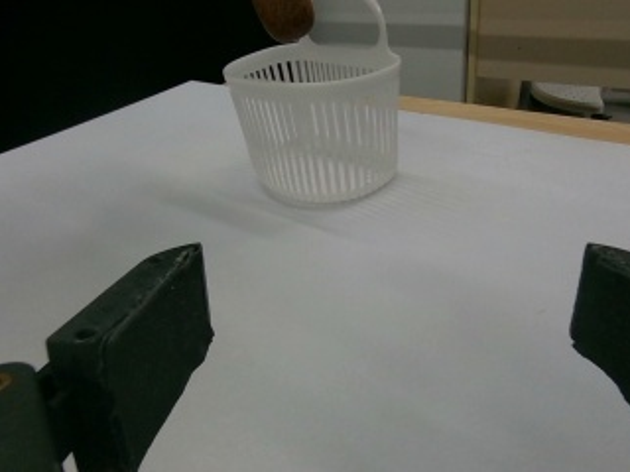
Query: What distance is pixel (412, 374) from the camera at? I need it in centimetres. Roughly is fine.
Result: I'd estimate 20 cm.
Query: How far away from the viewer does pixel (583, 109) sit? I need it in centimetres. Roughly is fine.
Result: 163 cm, roughly.
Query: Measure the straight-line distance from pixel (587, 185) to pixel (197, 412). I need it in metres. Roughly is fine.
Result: Around 0.30 m.
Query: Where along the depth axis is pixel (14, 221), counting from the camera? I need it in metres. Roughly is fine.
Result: Pixel (14, 221) sits about 0.39 m away.
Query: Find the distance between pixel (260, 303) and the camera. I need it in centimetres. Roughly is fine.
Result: Close to 26 cm.
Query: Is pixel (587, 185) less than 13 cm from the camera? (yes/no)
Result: No.
